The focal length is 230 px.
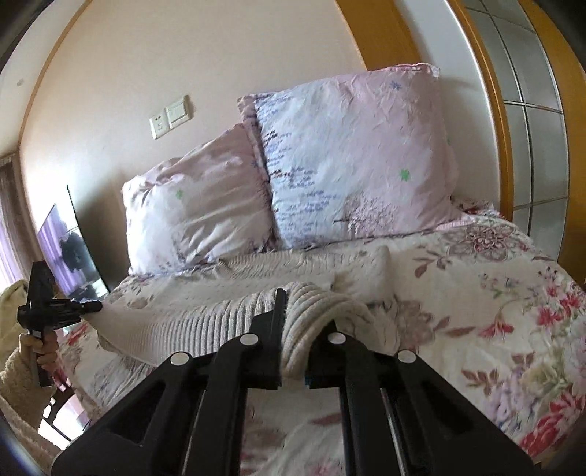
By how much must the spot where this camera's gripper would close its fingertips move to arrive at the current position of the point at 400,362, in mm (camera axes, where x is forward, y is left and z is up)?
(-64, -37, -8)

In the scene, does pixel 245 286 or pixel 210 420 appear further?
pixel 245 286

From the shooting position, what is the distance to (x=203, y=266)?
0.56 metres

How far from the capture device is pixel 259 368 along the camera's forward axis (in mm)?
68

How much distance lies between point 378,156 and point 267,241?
31.1cm

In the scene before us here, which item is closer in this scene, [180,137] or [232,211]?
[232,211]

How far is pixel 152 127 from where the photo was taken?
1.929ft

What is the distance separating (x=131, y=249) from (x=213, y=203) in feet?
1.21

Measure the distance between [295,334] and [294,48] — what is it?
2.086 feet

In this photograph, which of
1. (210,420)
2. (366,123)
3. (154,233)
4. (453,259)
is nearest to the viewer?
(210,420)

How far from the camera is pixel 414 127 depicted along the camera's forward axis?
368mm

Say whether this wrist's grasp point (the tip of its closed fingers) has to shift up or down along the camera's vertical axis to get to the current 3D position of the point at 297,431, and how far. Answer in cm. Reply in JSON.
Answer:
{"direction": "down", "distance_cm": 14.2}

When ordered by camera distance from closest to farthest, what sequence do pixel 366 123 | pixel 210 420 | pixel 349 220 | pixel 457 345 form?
pixel 210 420
pixel 457 345
pixel 366 123
pixel 349 220

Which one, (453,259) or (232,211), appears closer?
(453,259)

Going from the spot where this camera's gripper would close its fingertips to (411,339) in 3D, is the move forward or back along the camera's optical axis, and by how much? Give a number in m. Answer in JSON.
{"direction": "forward", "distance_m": 0.084}

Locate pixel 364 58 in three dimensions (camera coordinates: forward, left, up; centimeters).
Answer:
(39.9, -17.1, 43.1)

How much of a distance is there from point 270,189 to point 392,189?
0.28 m

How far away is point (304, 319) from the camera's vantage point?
9.2cm

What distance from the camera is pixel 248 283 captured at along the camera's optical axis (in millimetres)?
435

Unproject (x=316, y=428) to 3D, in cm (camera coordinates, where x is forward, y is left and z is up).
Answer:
(15.2, -2.1, -17.4)

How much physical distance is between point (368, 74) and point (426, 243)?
0.37 m

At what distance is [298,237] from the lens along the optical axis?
1.637ft

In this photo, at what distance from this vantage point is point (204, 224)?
51.0cm

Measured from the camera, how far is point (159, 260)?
558mm

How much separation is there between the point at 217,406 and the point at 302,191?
448 mm

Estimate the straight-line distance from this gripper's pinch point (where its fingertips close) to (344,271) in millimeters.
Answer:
265

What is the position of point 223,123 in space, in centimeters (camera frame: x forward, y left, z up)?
(55.1, 19.3, 31.8)
